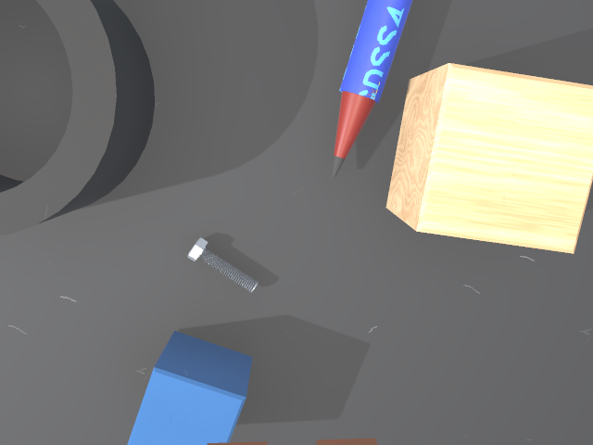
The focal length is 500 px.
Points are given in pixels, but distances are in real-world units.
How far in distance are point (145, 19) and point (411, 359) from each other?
0.191m

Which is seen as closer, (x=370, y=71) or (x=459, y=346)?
(x=370, y=71)

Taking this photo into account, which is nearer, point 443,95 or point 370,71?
point 443,95

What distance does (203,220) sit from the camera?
22.0 cm

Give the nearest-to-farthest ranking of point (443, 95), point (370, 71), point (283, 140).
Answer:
point (443, 95) < point (370, 71) < point (283, 140)

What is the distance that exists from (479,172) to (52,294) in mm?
188

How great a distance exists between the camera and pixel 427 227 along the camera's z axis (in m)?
0.166

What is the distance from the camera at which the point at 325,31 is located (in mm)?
206

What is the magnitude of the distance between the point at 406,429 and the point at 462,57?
0.174 metres

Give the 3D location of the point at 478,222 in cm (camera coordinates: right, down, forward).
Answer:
(6.1, 0.0, 16.6)

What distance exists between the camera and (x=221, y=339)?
23.0 centimetres

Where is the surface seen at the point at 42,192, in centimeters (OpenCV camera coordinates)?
(-8.6, -1.0, 16.9)

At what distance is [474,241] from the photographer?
0.224 meters

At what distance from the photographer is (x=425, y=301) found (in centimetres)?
22.9

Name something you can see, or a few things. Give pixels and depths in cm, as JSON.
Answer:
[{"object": "block", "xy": [193, 394], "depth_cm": 19.4}, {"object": "bolt", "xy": [221, 265], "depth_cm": 21.6}, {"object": "cube", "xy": [494, 157], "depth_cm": 16.2}]

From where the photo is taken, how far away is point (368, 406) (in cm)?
23.8

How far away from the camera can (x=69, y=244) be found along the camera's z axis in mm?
221

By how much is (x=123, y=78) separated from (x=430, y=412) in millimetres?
200
